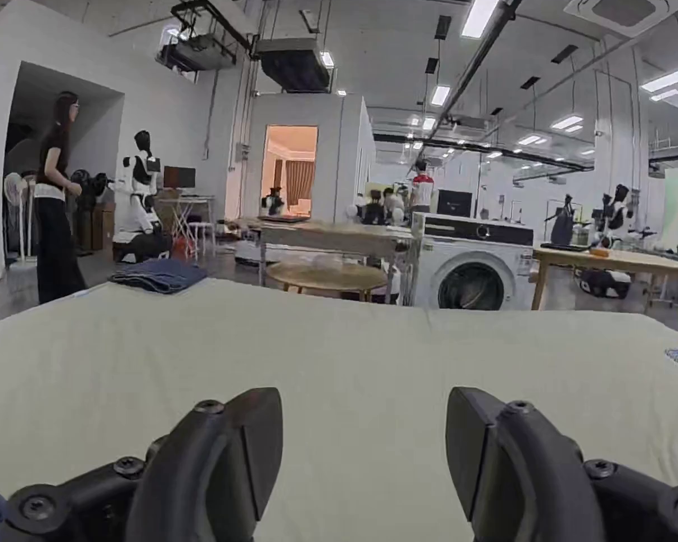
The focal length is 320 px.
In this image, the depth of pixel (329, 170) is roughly 632.1 centimetres.
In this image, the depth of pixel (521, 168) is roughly 711.3 centimetres.
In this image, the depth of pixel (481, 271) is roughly 151.2 centimetres.
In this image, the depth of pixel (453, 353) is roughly 69.0 centimetres.
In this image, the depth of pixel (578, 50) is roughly 496.9 centimetres.
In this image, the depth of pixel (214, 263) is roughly 386.7 centimetres.
